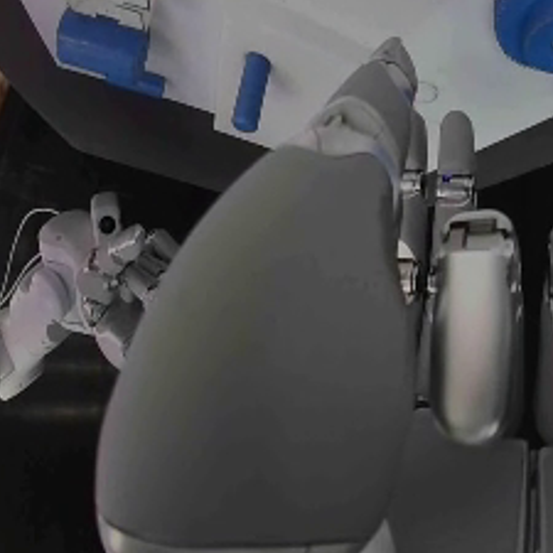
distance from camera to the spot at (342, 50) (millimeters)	161
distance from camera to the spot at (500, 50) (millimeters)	127
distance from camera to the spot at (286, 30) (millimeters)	155
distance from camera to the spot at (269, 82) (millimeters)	201
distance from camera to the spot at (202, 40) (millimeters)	194
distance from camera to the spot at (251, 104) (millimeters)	174
